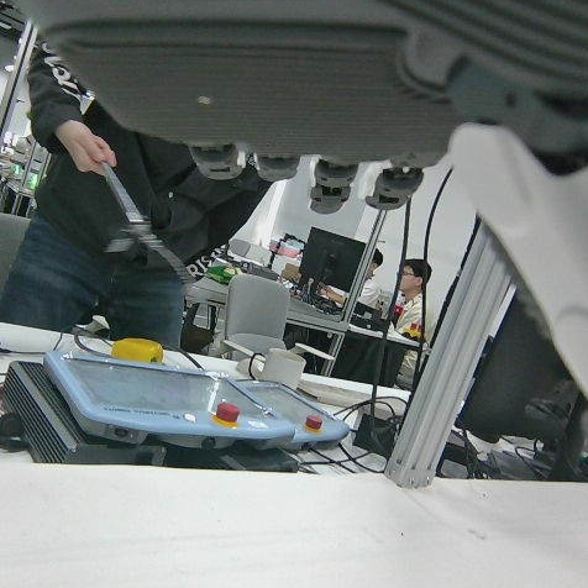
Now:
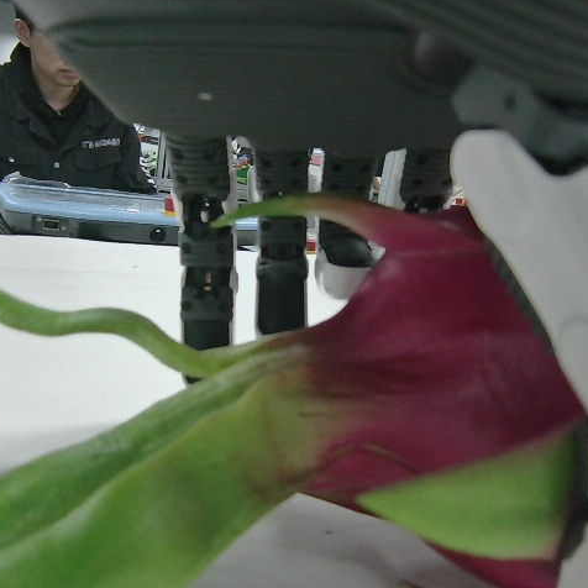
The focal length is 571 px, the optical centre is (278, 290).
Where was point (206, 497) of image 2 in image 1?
out of view
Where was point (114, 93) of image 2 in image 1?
on the gripper
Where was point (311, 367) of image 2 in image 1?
out of view
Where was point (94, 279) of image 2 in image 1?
[198, 553]
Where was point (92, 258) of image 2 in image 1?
[180, 507]
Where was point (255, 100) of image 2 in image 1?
on the gripper
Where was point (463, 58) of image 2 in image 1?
on the gripper
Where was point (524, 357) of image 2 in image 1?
out of view
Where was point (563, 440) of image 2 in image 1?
out of view
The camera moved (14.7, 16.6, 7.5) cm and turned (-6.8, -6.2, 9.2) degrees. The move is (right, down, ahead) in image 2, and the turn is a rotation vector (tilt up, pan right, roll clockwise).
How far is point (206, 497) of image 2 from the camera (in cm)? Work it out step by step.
Same point in image 1: out of view, so can't triangulate
Estimated depth ~ 10.8 cm
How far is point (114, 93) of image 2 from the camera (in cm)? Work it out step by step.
Same point in image 1: it moves with the camera, so can't triangulate
Estimated depth ~ 9.0 cm
